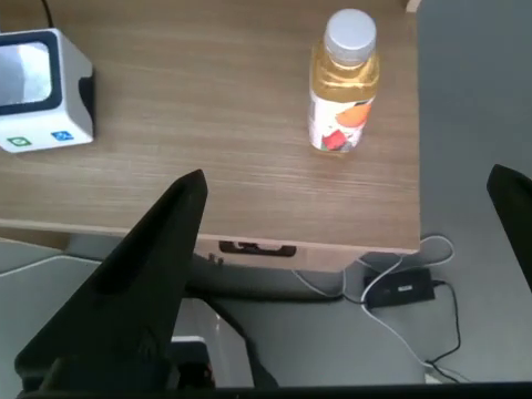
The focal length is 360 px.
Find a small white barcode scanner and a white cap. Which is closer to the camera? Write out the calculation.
Small white barcode scanner: at (28, 89), depth ≈ 37.5 cm
White cap: at (350, 34), depth ≈ 26.8 cm
Compare the depths: 26.8 < 37.5
Closer to the camera: white cap
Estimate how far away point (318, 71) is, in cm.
30.0
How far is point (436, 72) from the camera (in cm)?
132.2
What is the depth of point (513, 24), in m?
1.41
